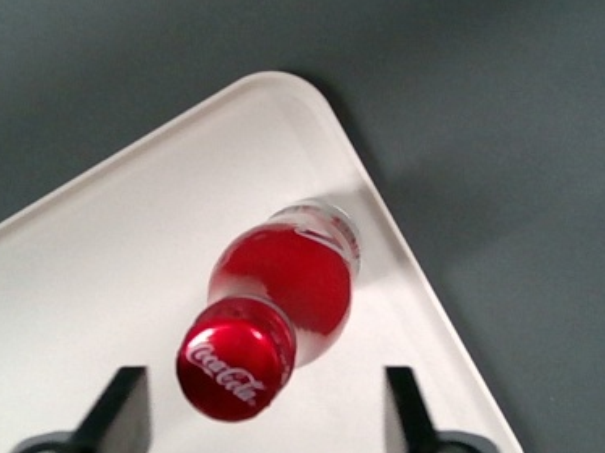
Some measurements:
The forward distance from the fingertips along the approach axis to the bottle at pixel (290, 285) is 0.057 metres.
Your fingertips get to the red cap at pixel (236, 358) if you move the hand 0.005 metres to the left, 0.008 metres up and 0.004 metres forward.
Centering the tool tip on the tray at pixel (15, 325) calls for a sideways translation of 0.148 metres to the left.
For the TCP to aim directly at the bottle at pixel (290, 285), the required in-plane correction is 0.007 metres to the right and 0.011 metres up.
The distance between the camera and the tray at pixel (15, 325) comes out to 0.346 metres.
